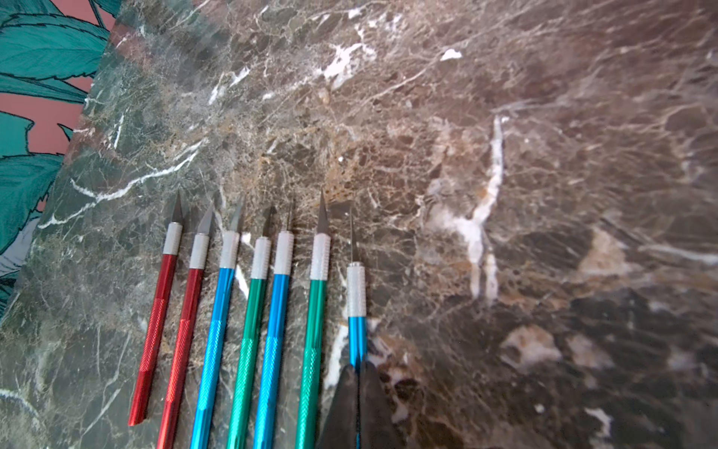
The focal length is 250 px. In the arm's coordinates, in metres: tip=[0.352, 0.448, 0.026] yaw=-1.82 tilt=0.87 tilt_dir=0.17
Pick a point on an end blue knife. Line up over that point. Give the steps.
End blue knife: pixel (356, 333)
Going straight down, the gripper lands at: (367, 369)
Error right in the image ~ -0.002 m
Error up in the image ~ 0.013 m
Image right, in the arm's axes = (cos(yaw), sin(yaw)) = (cos(-1.82), sin(-1.82)) = (-0.247, -0.969)
Image up, in the arm's axes = (-sin(yaw), cos(yaw)) = (0.969, -0.247)
Move = error right * image right + error up * image up = -0.002 * (-0.247, -0.969) + 0.013 * (0.969, -0.247) = (0.013, -0.001) m
New position = tip + move = (0.352, 0.448) + (0.013, -0.001) = (0.365, 0.447) m
Length of the move = sqrt(0.013**2 + (-0.001)**2) = 0.013 m
Lined up before the move (within 0.02 m)? 0.013 < 0.02, so yes
